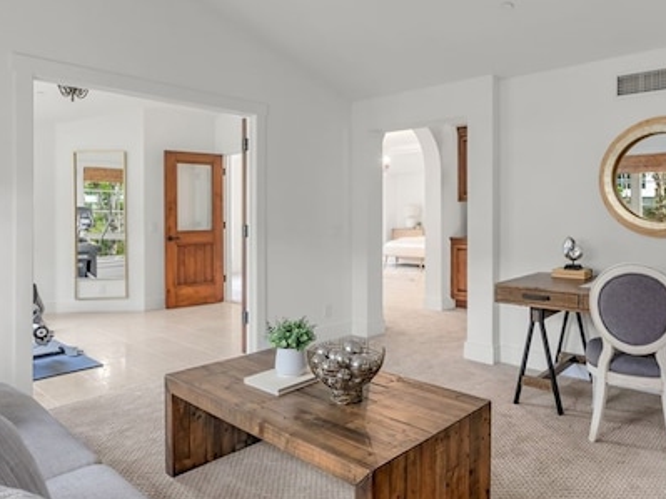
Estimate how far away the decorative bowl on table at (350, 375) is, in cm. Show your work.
Edge pixels: (306, 357), (385, 357)
True size ~ 31.9 cm
Apparent size = 385 - 306 = 79 px
Focal length ~ 510 px
Distance = focal length * true size / apparent size = 510 * 31.9 / 79 = 205.9 cm
